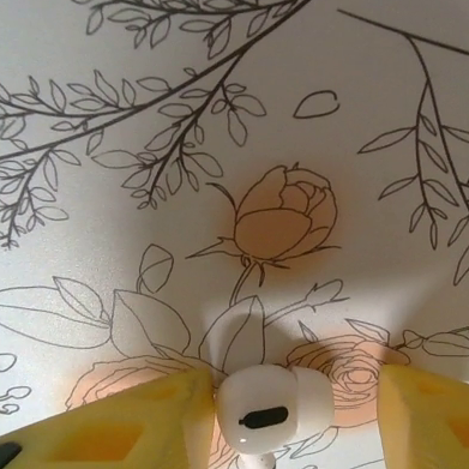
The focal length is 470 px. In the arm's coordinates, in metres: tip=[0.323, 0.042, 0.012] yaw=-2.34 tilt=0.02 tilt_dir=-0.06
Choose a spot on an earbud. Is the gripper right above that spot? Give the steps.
Earbud: pixel (271, 407)
Where the gripper would land: (296, 388)
Offset right in the picture ≈ -0.004 m
Offset up in the picture ≈ 0.000 m
Picture right, in the arm's axes = (cos(yaw), sin(yaw)) = (cos(-2.34), sin(-2.34)) = (-0.696, -0.718)
Picture up, in the arm's axes = (-sin(yaw), cos(yaw)) = (0.718, -0.696)
Move = offset right × picture right + offset up × picture up = -0.004 × (-0.696, -0.718) + 0.000 × (0.718, -0.696) = (0.003, 0.003) m
Goal = tip + move = (0.323, 0.042) + (0.003, 0.003) = (0.326, 0.045) m
Length of the move = √(0.003² + 0.003²) = 0.004 m
Lined up (within 0.02 m)? 0.004 < 0.02, so yes
